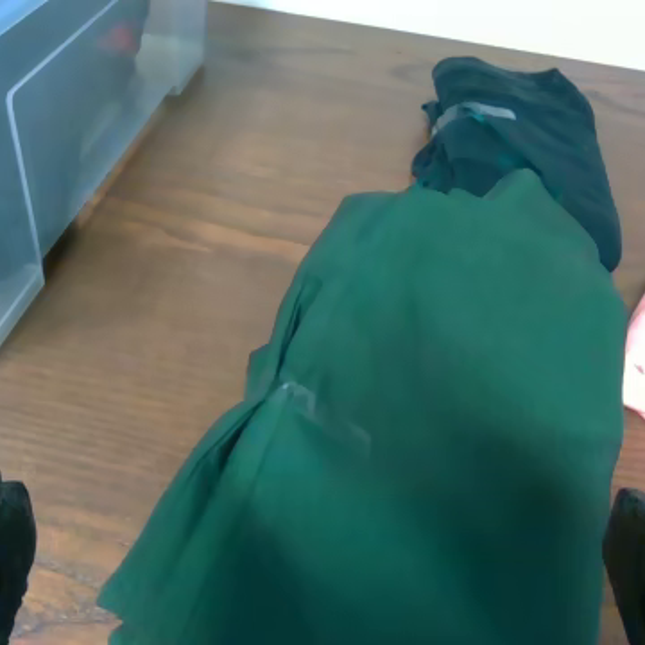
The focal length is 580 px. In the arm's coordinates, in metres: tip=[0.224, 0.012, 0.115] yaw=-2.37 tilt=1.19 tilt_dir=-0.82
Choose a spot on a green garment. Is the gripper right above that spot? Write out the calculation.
Green garment: at (430, 395)
Spot straight below the gripper: below the image
Error right in the image ~ 0.048 m
Error up in the image ~ 0.093 m
Image right, in the arm's axes = (cos(yaw), sin(yaw)) = (cos(-2.37), sin(-2.37)) = (-0.717, -0.697)
Image up, in the arm's axes = (-sin(yaw), cos(yaw)) = (0.697, -0.717)
Move = error right * image right + error up * image up = 0.048 * (-0.717, -0.697) + 0.093 * (0.697, -0.717) = (0.030, -0.100) m
New position = tip + move = (0.224, 0.012) + (0.030, -0.100) = (0.254, -0.088) m
Distance to move = sqrt(0.030**2 + (-0.100)**2) = 0.104 m
Lined up (within 0.02 m)? 0.104 >= 0.02, so no
